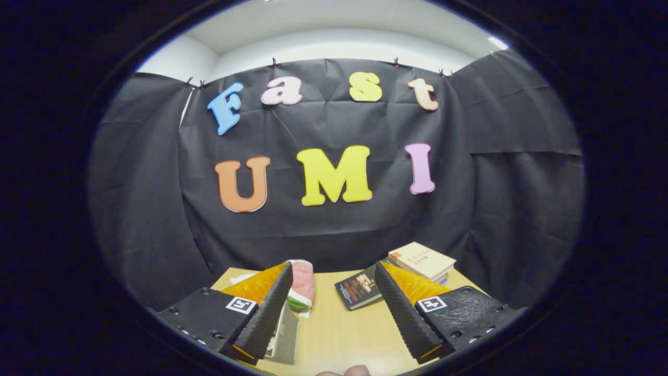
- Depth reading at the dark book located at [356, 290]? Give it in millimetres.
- Its depth is about 503 millimetres.
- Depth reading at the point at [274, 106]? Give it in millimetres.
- Its depth is about 762 millimetres.
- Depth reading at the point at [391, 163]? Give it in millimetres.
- Its depth is about 827 millimetres.
